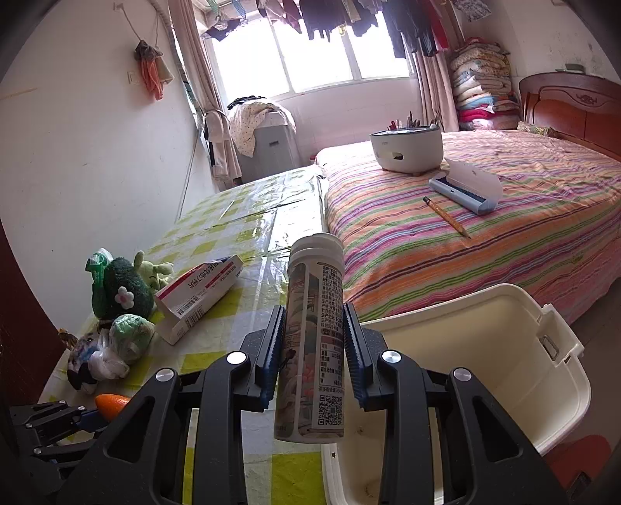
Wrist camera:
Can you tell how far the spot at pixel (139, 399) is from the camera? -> 49 mm
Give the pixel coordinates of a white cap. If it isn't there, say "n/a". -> (316, 246)
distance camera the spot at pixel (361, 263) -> 322 mm
